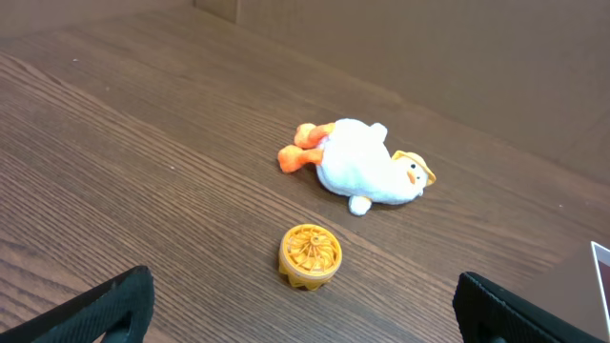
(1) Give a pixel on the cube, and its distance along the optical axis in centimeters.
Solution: not in frame
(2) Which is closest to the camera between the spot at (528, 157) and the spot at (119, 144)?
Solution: the spot at (119, 144)
